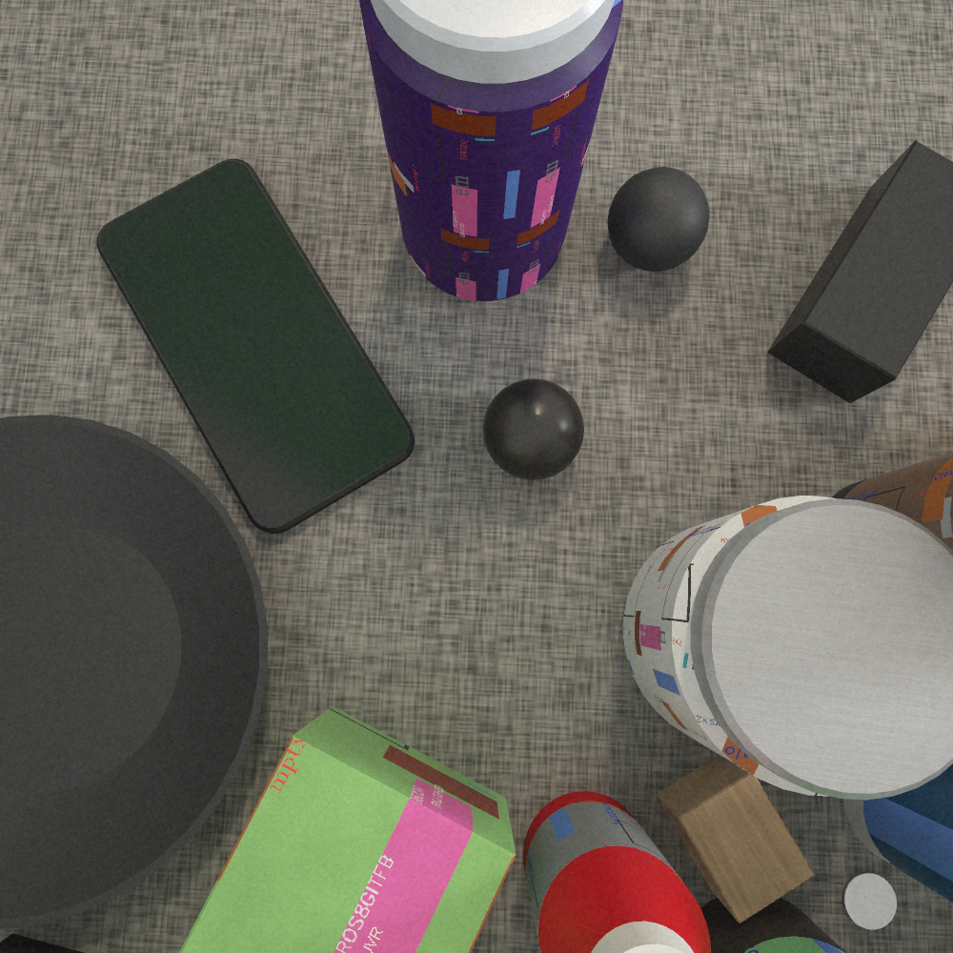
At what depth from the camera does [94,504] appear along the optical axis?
0.298 m

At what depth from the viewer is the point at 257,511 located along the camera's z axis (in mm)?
298

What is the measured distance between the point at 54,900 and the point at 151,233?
252 millimetres

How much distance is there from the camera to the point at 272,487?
299 millimetres

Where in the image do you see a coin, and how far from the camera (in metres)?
(869, 901), 0.282 metres

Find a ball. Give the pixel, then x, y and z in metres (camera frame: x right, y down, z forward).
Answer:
[533,429], at (0.020, -0.017, 0.273)

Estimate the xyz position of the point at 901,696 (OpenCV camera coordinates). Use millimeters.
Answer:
(112, 58, 201)

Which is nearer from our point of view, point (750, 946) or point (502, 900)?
point (750, 946)

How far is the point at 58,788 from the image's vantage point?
284 millimetres

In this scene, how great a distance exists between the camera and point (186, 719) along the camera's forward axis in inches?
11.20

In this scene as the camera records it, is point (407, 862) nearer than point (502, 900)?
Yes

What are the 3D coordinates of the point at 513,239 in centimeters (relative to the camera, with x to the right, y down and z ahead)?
(1.3, -8.2, 26.4)

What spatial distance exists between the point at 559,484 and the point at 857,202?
180 millimetres

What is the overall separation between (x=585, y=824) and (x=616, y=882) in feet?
0.138

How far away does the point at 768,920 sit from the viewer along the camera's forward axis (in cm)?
25.8

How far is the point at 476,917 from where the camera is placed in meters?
0.219

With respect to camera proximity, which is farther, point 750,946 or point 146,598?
point 146,598

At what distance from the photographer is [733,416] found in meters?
0.314

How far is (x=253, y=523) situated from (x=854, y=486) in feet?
0.768
